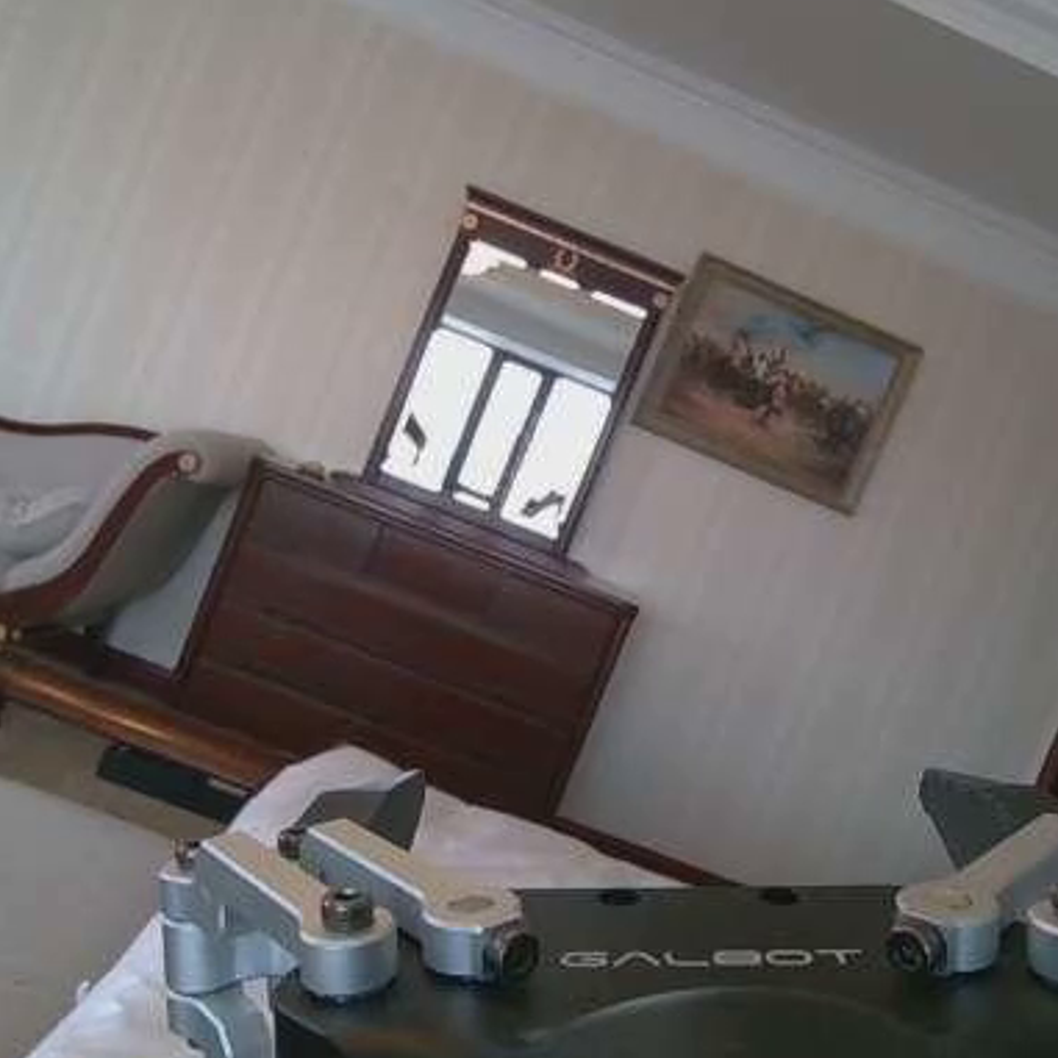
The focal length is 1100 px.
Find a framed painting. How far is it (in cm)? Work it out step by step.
Location: (770, 381)
Endpoints: (667, 336), (888, 433)
Size in pixels = sqrt((888 - 667)^2 + (433 - 336)^2) = 241 px
Real size: about 81.1 cm
Depth = focal length * real size / size in pixels = 1100 * 81.1 / 241 = 370.2 cm
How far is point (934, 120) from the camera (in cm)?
316.2
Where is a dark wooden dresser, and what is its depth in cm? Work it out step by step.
Location: (370, 623)
Endpoints: (215, 576), (590, 723)
Size in pixels = sqrt((590 - 215)^2 + (723 - 576)^2) = 403 px
Real size: about 114.0 cm
Depth = focal length * real size / size in pixels = 1100 * 114.0 / 403 = 311.2 cm
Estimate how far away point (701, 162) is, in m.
3.58
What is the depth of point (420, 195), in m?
3.52
